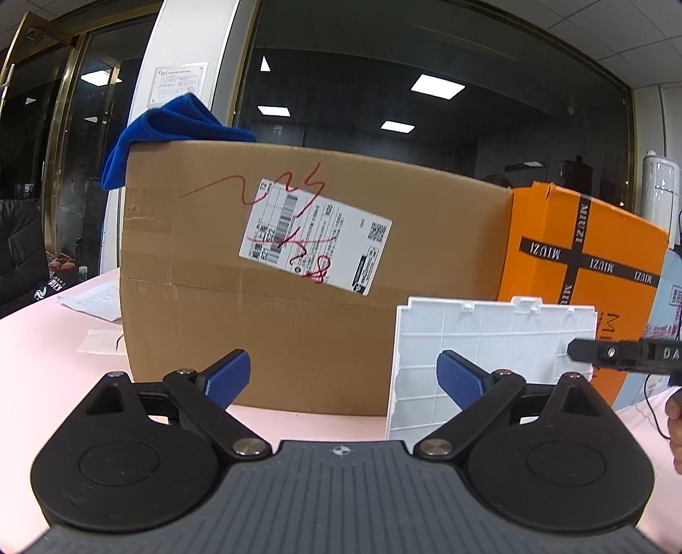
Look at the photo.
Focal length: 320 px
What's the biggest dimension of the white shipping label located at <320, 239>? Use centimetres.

12.9 centimetres

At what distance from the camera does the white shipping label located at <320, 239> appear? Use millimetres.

294 millimetres

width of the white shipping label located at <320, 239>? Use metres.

0.077 metres

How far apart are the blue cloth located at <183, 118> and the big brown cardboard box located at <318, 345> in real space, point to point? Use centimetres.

27.0 centimetres

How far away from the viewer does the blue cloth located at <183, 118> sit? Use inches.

10.2 inches

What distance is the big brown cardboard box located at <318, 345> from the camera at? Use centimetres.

32.0 centimetres

